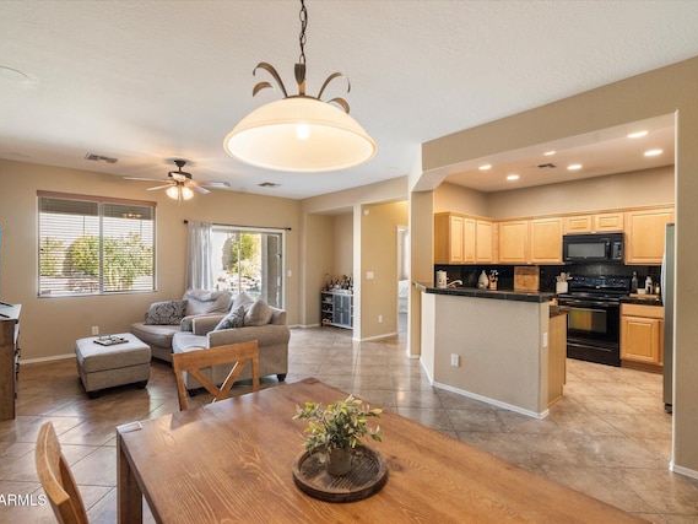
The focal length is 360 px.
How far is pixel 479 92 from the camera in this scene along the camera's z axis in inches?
110

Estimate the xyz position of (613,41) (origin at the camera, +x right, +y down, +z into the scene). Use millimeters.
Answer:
(1577, -1314, 2133)

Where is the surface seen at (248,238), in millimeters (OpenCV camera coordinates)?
(-2017, -466, 7221)

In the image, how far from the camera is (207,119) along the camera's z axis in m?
3.35

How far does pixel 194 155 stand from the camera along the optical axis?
447cm

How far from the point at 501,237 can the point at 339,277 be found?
3.39 meters

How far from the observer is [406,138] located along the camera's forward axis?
3.80 meters

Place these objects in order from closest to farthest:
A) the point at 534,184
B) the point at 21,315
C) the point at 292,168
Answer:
the point at 292,168, the point at 21,315, the point at 534,184

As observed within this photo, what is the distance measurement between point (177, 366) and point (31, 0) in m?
1.99

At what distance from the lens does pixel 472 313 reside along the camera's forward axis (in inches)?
144

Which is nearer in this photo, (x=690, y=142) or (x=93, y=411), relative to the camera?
(x=690, y=142)

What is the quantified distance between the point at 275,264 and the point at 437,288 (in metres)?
4.40

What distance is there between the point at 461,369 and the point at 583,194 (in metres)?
3.75

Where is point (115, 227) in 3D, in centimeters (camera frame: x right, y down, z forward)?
(-357, -53, 553)

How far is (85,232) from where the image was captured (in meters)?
5.29

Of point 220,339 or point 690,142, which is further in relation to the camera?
point 220,339

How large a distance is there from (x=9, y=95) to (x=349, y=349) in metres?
4.78

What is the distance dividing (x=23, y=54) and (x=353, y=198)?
4634 mm

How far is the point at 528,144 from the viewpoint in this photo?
9.98ft

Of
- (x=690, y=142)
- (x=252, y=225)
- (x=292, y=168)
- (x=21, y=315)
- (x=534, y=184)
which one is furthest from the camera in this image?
(x=252, y=225)

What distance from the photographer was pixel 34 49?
2.26 m

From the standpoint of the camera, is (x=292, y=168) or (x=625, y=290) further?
(x=625, y=290)

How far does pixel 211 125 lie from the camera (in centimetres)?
350
